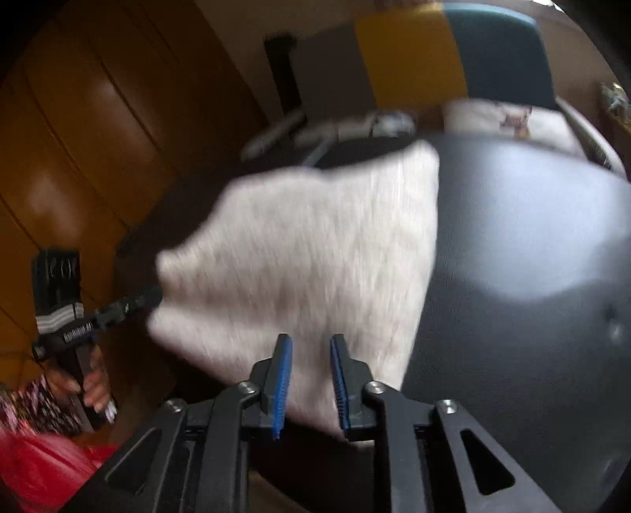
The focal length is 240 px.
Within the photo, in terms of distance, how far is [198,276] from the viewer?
0.616 feet

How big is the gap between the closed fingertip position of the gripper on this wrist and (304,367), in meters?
0.02

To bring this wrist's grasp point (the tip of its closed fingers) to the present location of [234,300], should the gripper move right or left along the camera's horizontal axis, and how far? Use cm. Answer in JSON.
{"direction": "left", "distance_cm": 5.5}

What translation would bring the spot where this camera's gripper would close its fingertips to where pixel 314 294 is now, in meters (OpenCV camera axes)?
(0.001, -0.026, 0.004)

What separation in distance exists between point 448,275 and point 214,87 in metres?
1.58

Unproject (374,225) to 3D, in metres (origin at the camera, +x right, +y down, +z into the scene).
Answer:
(0.041, -0.032, 0.152)

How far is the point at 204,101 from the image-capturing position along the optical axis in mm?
1028

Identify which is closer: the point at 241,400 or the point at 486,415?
the point at 241,400

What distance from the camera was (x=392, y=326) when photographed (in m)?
0.12

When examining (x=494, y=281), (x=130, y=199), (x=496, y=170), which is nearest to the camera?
(x=494, y=281)

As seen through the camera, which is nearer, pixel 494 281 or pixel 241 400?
pixel 241 400

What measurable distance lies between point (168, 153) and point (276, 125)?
0.58 m

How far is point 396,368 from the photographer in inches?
4.25

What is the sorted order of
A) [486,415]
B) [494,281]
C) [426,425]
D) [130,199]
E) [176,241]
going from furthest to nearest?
[130,199] → [176,241] → [494,281] → [486,415] → [426,425]

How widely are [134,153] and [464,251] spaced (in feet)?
4.22

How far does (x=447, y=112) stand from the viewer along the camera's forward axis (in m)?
0.58

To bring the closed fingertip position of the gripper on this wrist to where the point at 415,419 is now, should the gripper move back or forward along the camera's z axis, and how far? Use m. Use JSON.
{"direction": "back", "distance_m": 0.069}

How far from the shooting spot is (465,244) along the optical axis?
192 millimetres

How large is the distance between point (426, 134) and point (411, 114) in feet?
1.65

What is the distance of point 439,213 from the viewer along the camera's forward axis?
0.23 m

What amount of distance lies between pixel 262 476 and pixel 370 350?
0.14 metres

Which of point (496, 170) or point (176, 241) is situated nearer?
point (496, 170)

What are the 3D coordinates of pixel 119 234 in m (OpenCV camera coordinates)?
(-0.890, -0.190, 0.852)

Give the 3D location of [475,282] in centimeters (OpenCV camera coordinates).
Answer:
(13.5, 0.6, 16.7)

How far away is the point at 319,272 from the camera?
13.8 cm

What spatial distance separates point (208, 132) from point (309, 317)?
1.43 metres

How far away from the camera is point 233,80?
1.13 meters
